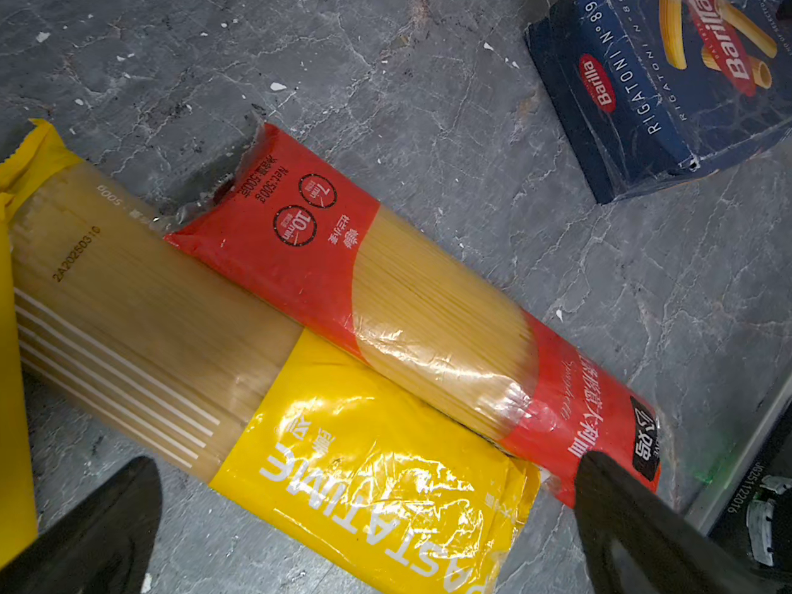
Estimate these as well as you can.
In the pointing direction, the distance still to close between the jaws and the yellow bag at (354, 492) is 6.7 cm.
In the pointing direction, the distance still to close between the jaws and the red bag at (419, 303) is 12.0 cm.
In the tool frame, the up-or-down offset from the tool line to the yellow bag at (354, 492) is 10.0 cm down.
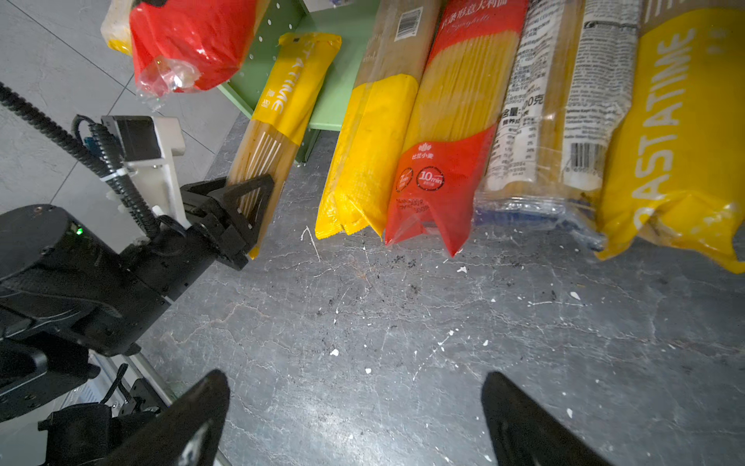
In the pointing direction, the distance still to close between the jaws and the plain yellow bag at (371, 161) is 17.8 cm.
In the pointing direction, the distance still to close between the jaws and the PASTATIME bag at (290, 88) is 28.1 cm.
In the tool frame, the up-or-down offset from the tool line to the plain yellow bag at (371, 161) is 3.5 cm up.
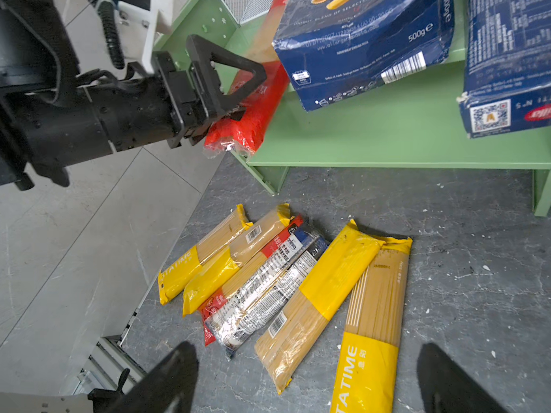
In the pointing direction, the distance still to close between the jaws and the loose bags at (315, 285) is 28.3 cm.
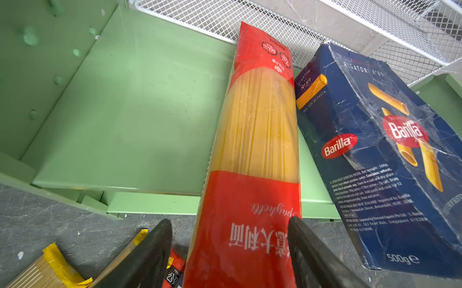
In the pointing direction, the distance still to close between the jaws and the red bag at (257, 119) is 6.4 cm.
